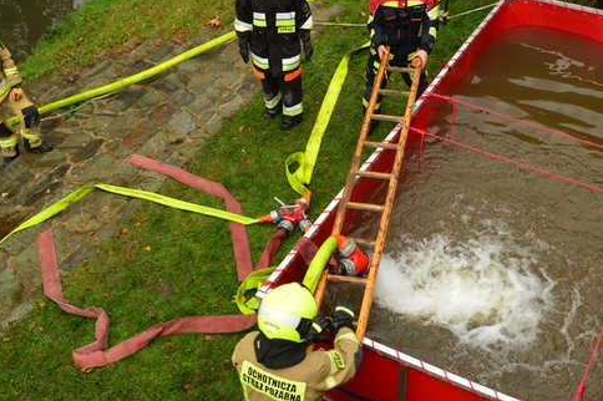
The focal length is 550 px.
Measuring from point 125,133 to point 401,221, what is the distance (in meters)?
3.69

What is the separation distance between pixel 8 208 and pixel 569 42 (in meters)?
7.43

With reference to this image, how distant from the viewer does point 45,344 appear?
5.04 meters

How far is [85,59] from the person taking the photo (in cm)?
833

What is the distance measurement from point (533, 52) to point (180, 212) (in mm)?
5172

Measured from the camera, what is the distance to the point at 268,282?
399 centimetres

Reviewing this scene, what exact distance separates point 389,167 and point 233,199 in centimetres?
175

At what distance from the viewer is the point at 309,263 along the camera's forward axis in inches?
169

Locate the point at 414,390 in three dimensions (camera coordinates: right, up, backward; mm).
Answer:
(739, -1243, -3555)

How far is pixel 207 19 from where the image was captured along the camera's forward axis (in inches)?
340

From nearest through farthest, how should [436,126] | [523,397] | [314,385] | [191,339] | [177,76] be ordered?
[314,385], [523,397], [191,339], [436,126], [177,76]

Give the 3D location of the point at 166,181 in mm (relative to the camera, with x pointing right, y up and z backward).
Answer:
(-1546, 222, -6383)

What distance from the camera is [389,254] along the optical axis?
520 cm

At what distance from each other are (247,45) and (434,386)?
13.8 ft

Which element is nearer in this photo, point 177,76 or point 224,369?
point 224,369

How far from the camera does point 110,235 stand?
5881mm

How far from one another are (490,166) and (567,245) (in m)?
1.25

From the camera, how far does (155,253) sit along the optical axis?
566 cm

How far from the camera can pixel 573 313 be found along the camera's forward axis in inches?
184

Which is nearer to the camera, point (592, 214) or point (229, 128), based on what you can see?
point (592, 214)

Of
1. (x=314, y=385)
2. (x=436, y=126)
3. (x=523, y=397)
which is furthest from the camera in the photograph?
(x=436, y=126)

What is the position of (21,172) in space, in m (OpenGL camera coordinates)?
(-3.28, 0.33, -6.63)
